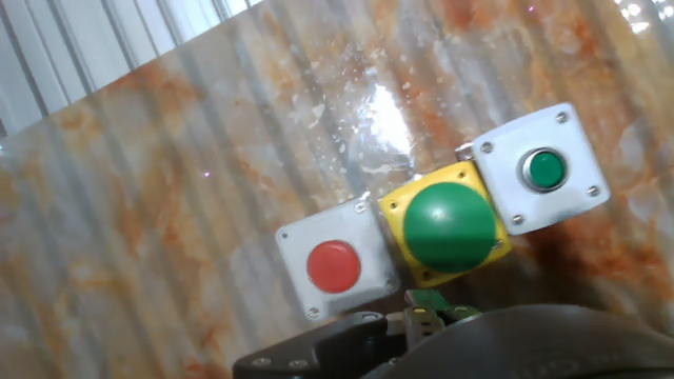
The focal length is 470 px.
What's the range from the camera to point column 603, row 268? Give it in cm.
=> About 38.5 cm
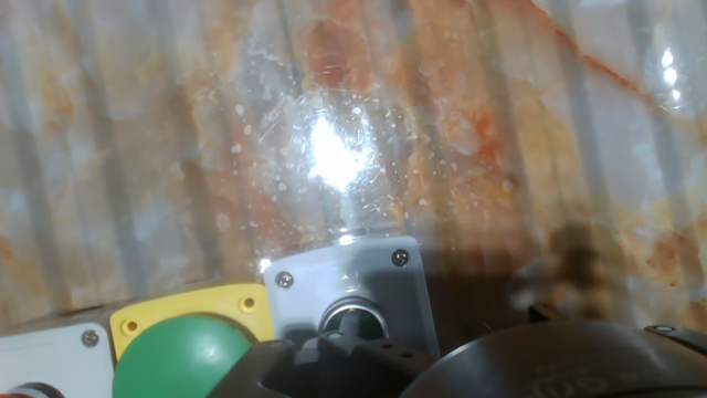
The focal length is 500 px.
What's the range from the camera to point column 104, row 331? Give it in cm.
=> About 21.9 cm
